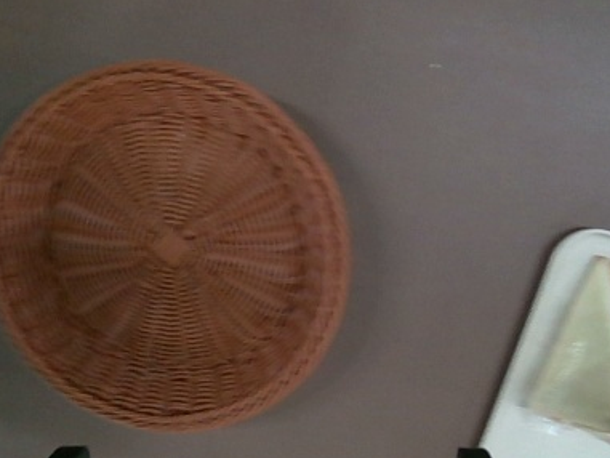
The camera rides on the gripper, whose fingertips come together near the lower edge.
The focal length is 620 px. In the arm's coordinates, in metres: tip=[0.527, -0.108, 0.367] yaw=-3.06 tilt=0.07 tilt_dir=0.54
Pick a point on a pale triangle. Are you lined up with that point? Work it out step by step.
Pale triangle: at (605, 377)
Where the gripper would land: (333, 246)
Offset right in the image ≈ 0.226 m
Offset up in the image ≈ -0.118 m
Image right, in the arm's axes = (cos(yaw), sin(yaw)) = (cos(-3.06), sin(-3.06)) = (-0.997, -0.082)
Image up, in the arm's axes = (-sin(yaw), cos(yaw)) = (0.082, -0.997)
Move = offset right × image right + offset up × image up = 0.226 × (-0.997, -0.082) + (-0.118) × (0.082, -0.997) = (-0.235, 0.099) m
Goal = tip + move = (0.527, -0.108) + (-0.235, 0.099) = (0.292, -0.009) m
Length of the move = √((-0.235)² + 0.099²) = 0.255 m
Lined up (within 0.02 m)? 0.255 ≥ 0.02, so no
